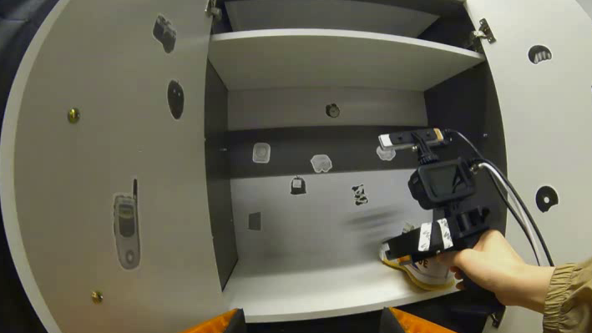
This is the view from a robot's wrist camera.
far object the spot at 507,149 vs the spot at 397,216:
The spot at 397,216.
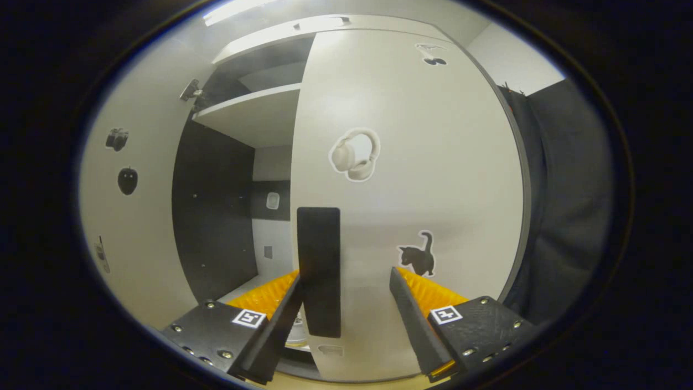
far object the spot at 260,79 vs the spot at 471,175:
The spot at 260,79.
